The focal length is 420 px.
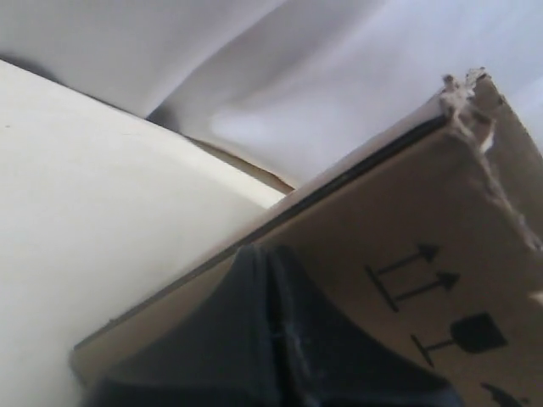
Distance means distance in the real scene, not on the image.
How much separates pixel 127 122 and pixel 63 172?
0.067m

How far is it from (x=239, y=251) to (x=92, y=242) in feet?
0.538

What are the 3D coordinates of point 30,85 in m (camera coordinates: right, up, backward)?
(-0.153, 0.064, -0.270)

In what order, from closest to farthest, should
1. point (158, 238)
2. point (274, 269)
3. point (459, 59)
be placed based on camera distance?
point (274, 269) < point (158, 238) < point (459, 59)

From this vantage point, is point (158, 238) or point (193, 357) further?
point (158, 238)

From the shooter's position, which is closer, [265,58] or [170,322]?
[170,322]

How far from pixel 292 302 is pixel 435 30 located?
282 millimetres

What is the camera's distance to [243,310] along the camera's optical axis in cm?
8.0

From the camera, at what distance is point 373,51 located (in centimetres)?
30.6

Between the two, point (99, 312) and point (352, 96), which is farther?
point (352, 96)

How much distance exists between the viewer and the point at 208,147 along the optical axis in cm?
35.2

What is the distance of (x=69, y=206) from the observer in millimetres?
246

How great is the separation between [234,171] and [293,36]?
0.129 m

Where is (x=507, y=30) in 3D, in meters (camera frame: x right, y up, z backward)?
(0.181, 0.117, -0.320)

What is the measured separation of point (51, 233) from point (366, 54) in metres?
0.238

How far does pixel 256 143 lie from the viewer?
35.3 centimetres

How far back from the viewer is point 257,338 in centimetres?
7.0

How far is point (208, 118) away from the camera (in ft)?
1.062

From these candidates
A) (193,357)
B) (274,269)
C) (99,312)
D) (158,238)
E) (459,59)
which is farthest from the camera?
(459,59)

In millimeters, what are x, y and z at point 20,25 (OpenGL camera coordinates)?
(-149, 96, -253)

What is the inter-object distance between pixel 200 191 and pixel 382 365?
27.0 cm

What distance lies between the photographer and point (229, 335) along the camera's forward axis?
70mm

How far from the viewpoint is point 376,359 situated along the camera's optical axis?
0.211 ft
